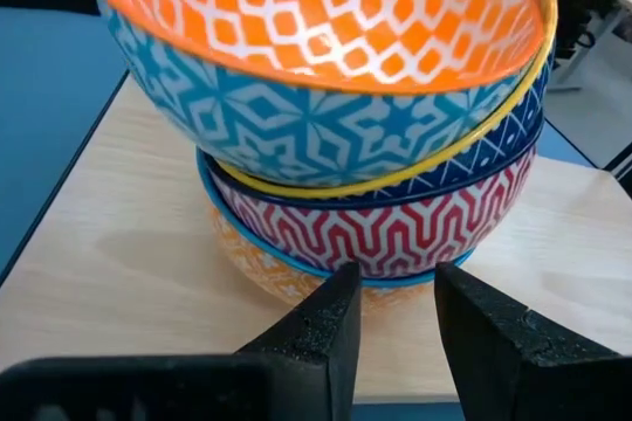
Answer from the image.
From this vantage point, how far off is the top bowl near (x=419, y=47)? 14.1 cm
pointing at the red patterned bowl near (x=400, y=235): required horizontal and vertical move Right by 0.0 cm, then up by 1.3 cm
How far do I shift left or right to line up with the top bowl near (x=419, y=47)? Right by 1.0 cm
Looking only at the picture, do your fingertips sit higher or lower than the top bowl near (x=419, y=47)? Lower
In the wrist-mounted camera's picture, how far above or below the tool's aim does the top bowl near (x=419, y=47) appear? Up by 6.6 cm
